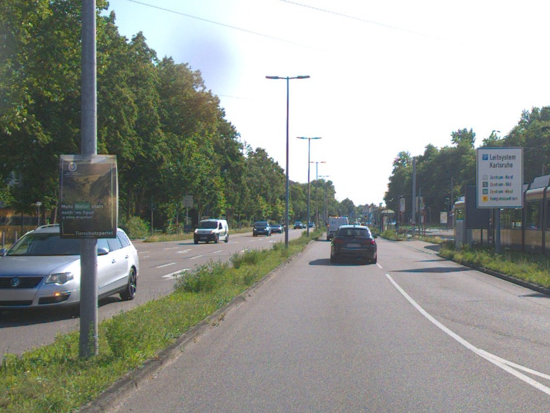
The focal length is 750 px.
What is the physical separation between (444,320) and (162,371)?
5719 millimetres

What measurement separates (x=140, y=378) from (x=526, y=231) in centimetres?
2928

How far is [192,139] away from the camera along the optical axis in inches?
3026

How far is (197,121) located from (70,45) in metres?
36.5

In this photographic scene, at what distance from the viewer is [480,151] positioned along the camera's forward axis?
3052 cm

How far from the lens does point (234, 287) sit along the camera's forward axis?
16.4m

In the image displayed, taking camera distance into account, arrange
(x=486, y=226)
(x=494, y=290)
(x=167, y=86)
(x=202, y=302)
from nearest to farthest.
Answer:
(x=202, y=302) → (x=494, y=290) → (x=486, y=226) → (x=167, y=86)

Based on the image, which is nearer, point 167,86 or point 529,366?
point 529,366

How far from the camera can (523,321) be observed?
11834 millimetres

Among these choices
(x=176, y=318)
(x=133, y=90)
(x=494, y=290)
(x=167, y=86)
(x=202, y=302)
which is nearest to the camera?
(x=176, y=318)

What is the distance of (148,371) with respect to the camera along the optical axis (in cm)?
749

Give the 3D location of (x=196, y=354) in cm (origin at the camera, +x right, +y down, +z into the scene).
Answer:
(-92, 165, 891)

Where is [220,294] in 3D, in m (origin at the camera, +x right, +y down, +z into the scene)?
(-1.05, 1.63, 14.66)

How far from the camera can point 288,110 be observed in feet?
130

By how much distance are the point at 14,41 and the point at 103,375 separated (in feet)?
90.3

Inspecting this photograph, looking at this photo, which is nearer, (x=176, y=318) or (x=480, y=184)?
(x=176, y=318)

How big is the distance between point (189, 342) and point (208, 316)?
2.27 m

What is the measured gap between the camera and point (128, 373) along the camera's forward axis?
730 cm

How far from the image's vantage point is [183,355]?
28.4ft

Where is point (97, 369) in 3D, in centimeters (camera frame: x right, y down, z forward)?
(-168, 147, 727)

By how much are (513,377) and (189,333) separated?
4305mm

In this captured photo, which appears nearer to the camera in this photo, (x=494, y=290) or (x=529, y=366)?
(x=529, y=366)

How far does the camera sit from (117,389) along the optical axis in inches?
263
